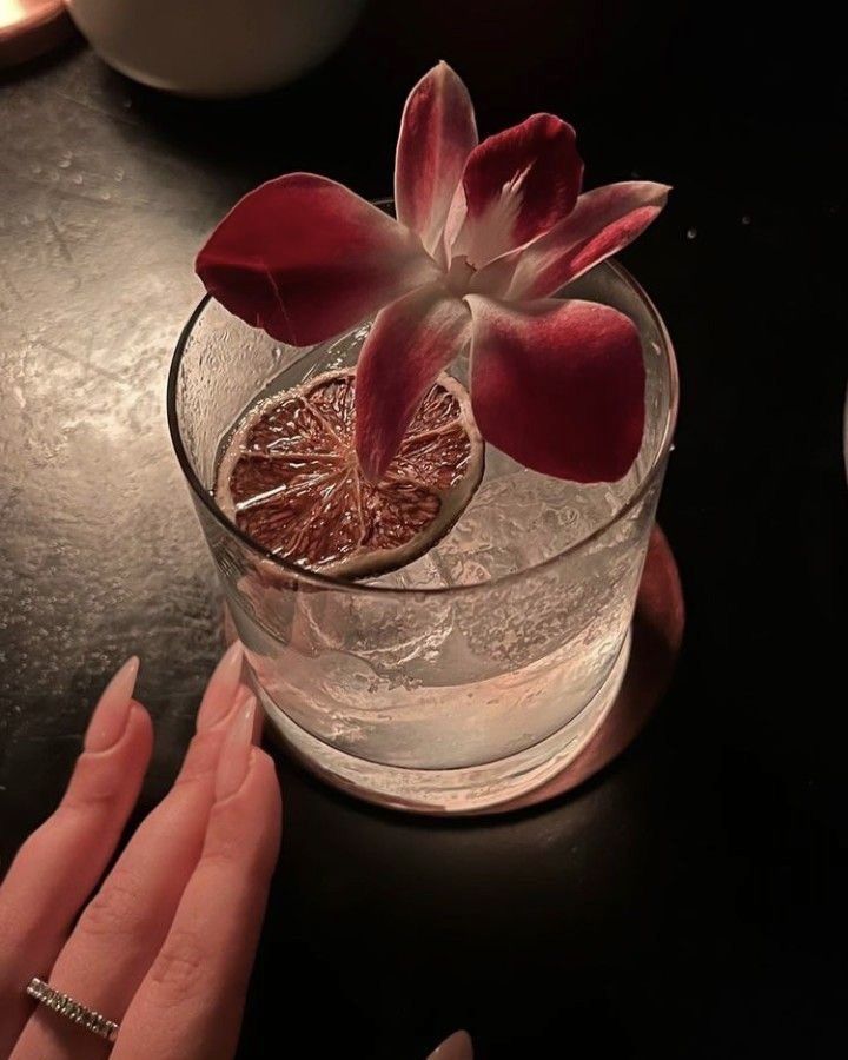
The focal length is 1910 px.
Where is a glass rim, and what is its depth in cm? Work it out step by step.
Position in the image: (428, 591)
Edge pixels: (194, 496), (668, 446)
Apparent span = √((668 - 194)² + (496 - 446)²) = 477 px
Actual span ≈ 8.0 cm
Distance = focal length · actual span / apparent span = 1910 · 8.0 / 477 = 32.0 cm
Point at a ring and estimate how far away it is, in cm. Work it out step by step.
Position in the image: (72, 1009)
Edge pixels: (30, 985), (117, 1035)
Apparent span = √((117 - 30)² + (1035 - 985)²) = 100 px
Actual span ≈ 1.8 cm
Distance = focal length · actual span / apparent span = 1910 · 1.8 / 100 = 34.4 cm
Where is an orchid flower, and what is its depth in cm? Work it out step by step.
Position in the image: (455, 285)
Edge pixels: (246, 197), (642, 363)
Apparent span = √((642 - 246)² + (363 - 197)²) = 429 px
Actual span ≈ 6.8 cm
Distance = focal length · actual span / apparent span = 1910 · 6.8 / 429 = 30.3 cm
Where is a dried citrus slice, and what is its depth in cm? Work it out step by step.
Position in the image: (331, 489)
Edge pixels: (216, 489), (482, 470)
Apparent span = √((482 - 216)² + (489 - 470)²) = 267 px
Actual span ≈ 4.8 cm
Distance = focal length · actual span / apparent span = 1910 · 4.8 / 267 = 34.3 cm
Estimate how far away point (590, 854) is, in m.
0.367
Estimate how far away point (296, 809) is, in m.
0.376
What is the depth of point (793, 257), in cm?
46.6
